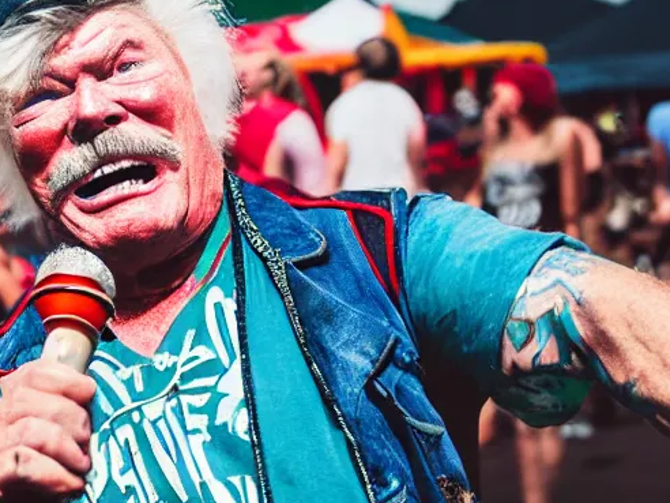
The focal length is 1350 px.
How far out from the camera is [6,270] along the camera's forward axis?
19.7ft

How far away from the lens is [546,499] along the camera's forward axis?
18.3 ft

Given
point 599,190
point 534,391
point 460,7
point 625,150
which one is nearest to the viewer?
point 534,391

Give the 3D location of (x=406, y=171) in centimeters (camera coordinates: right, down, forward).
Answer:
(31, -35, 591)

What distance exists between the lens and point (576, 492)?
6.31 meters

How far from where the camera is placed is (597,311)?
155 cm

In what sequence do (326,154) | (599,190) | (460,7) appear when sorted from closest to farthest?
(326,154), (599,190), (460,7)

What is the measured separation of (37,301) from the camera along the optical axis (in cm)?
142

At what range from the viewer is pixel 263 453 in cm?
168

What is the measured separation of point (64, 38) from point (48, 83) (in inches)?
2.6

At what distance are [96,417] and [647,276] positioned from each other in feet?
2.40

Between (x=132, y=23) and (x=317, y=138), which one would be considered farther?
(x=317, y=138)

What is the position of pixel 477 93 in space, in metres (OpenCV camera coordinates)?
(1.83, -2.03, 17.29)

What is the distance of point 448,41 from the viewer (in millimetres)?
17423

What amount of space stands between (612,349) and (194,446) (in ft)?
1.79

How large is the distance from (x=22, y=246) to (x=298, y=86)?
1.36 metres

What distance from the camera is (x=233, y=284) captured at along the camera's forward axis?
71.6 inches

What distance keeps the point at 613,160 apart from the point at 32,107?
494 inches

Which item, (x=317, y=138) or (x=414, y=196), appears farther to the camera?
(x=317, y=138)

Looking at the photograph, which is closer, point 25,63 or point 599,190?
point 25,63

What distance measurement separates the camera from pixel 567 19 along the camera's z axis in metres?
22.0

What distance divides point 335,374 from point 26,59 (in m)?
0.62

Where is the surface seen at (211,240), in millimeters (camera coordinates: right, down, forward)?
(-171, -15, 1877)
